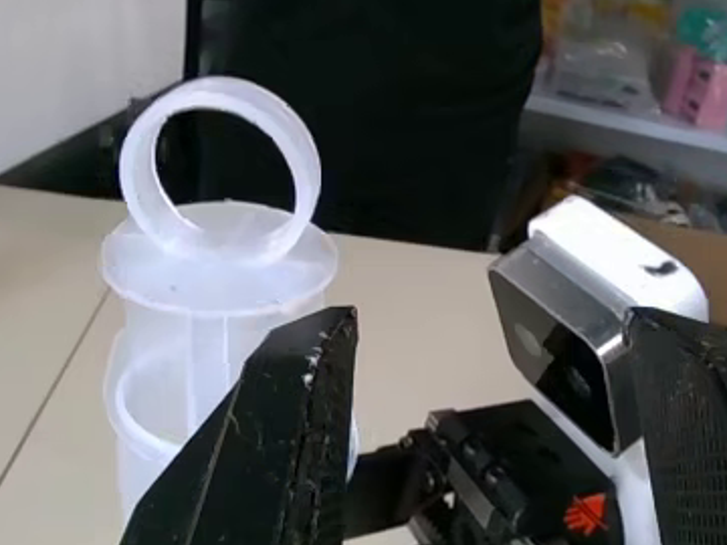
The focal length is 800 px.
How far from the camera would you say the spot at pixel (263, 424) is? 71 mm.
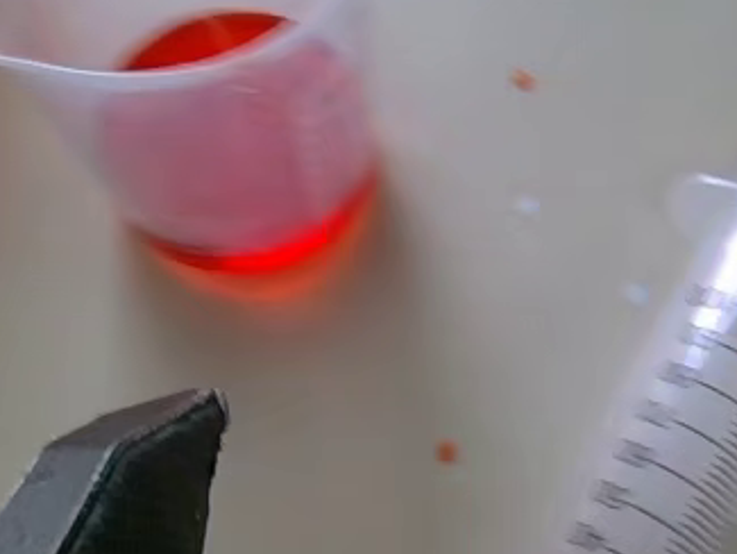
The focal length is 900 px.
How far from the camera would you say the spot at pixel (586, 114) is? 241 mm.
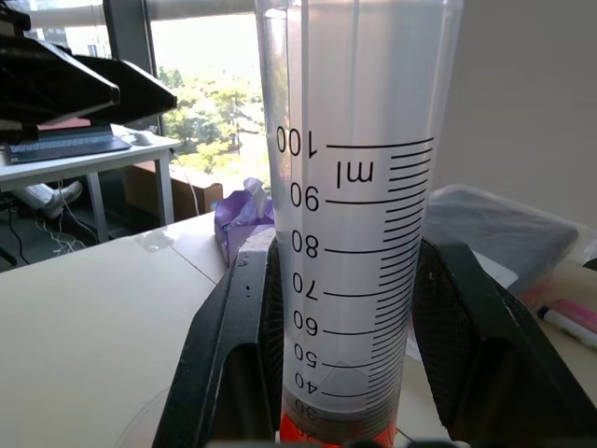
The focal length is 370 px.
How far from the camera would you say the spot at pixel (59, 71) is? 143 mm.
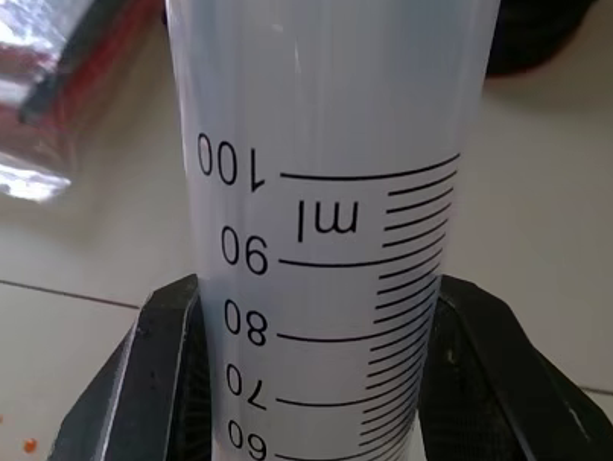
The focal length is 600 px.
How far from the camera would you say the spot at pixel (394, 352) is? 72 mm.
